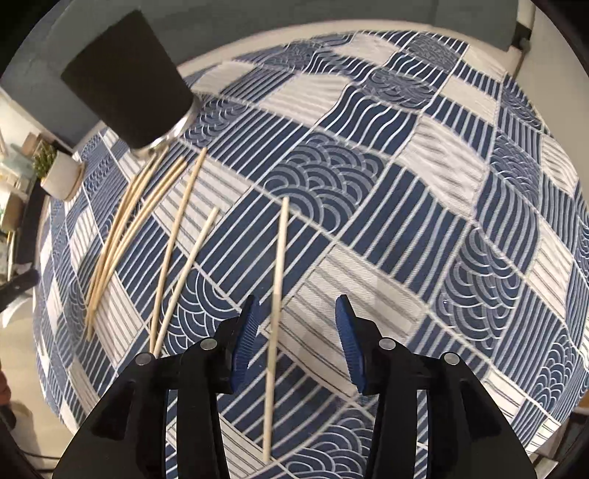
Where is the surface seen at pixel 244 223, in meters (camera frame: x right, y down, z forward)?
(-0.035, -0.016, 0.160)

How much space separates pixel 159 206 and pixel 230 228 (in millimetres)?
86

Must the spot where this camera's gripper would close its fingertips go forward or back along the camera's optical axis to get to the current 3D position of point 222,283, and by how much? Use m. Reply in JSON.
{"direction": "forward", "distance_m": 0.021}

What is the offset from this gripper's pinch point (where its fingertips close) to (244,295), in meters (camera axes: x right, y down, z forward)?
(-0.033, -0.004, 0.015)

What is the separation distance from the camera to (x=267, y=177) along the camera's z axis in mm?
168

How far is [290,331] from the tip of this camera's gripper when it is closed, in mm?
17

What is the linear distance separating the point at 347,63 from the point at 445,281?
0.831ft

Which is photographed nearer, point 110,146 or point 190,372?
point 190,372

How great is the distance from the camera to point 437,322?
115 mm

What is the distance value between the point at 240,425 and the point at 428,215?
195 millimetres

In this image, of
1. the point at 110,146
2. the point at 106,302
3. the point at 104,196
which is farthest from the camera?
the point at 110,146

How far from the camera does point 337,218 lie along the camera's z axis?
148 millimetres

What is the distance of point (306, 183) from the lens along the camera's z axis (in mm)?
160

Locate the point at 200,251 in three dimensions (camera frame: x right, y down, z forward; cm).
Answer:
(-7.0, 0.5, 16.1)

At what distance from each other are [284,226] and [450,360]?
0.125 m

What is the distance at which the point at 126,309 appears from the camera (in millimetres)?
160

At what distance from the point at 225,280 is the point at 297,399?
9.3 cm

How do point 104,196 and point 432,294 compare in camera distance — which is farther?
point 104,196

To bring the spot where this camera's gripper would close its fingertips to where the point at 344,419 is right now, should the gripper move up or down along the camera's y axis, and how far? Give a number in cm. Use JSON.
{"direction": "down", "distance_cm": 7.2}

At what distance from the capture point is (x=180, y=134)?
210 millimetres

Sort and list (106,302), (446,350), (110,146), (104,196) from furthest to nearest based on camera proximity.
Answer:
(110,146) > (104,196) > (106,302) > (446,350)

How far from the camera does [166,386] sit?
61 mm

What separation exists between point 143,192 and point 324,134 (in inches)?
7.43

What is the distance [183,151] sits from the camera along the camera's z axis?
20.0cm

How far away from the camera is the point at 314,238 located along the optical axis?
147mm

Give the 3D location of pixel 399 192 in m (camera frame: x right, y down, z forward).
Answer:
(0.074, -0.037, 0.145)

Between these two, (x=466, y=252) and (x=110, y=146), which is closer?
(x=466, y=252)
